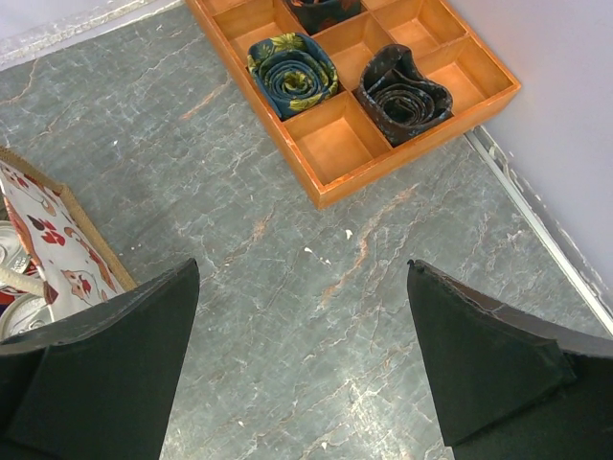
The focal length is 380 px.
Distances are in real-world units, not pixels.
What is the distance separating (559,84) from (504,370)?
411mm

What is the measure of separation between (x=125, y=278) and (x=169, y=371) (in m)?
0.289

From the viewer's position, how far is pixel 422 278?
12.9cm

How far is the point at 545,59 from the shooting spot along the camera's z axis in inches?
14.79

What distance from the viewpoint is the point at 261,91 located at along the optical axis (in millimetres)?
390

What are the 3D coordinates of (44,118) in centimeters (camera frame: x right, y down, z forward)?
(-31.0, -13.4, 43.9)

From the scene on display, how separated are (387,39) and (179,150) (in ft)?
0.896

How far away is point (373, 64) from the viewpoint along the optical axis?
380mm

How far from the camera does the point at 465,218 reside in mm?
411

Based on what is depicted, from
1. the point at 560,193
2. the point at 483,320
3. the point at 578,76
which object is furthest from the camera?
the point at 560,193

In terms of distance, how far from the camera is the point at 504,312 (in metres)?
0.089

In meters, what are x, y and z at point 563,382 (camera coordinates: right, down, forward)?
(0.038, 0.023, 0.055)

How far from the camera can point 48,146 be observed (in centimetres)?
42.7

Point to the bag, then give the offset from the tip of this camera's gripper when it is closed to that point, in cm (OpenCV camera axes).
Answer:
[58, 239], offset (-18.0, -1.1, 12.3)

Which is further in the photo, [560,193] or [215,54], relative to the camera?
[215,54]

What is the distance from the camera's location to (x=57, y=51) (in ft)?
1.535

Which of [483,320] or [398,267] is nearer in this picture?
[483,320]

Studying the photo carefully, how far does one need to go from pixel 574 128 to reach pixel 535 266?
0.485 ft
